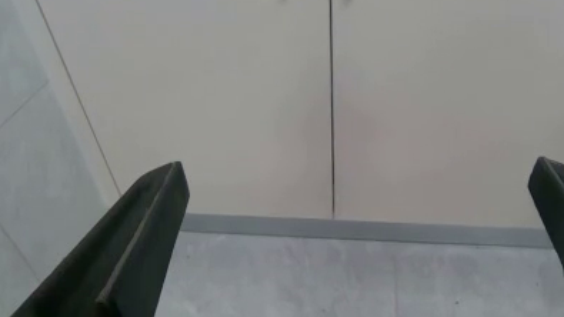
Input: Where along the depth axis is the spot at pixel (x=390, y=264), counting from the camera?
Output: 37.5 in.
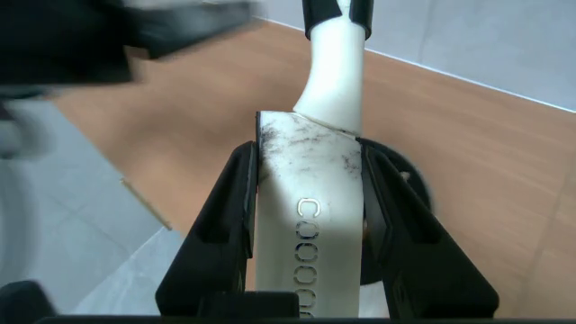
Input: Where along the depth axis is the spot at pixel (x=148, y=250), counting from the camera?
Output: 55.1 in.
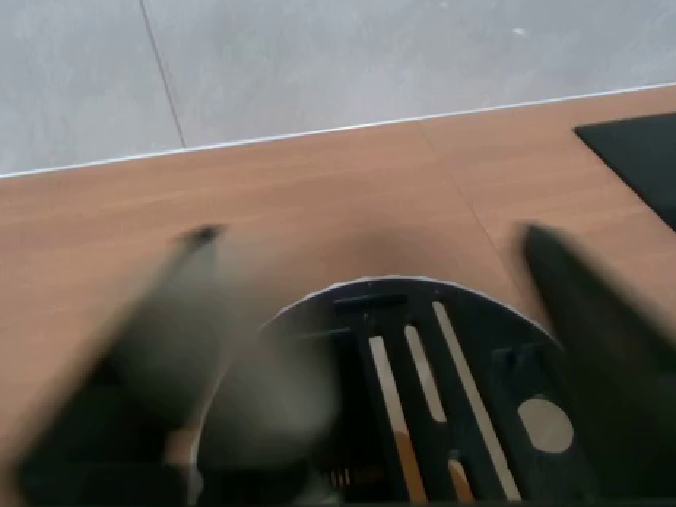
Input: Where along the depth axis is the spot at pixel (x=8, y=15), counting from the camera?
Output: 19.3 in.
